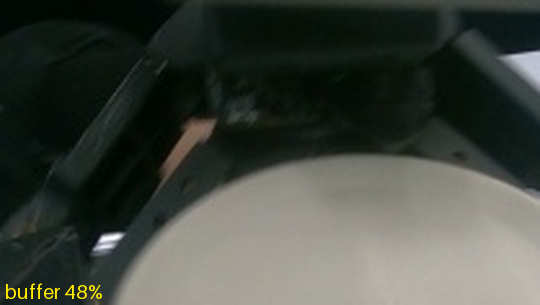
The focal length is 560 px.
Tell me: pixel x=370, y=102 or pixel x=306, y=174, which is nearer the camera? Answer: Pixel x=306, y=174.
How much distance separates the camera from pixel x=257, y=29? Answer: Approximately 10.1 cm.
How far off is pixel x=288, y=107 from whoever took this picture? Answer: Approximately 12.0 cm.
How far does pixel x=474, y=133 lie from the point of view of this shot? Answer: Approximately 12.6 cm.
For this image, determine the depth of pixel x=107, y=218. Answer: Approximately 12.6 cm.
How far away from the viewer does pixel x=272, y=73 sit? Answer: Approximately 11.7 cm.
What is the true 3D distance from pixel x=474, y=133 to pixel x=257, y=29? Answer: Approximately 5.7 cm.
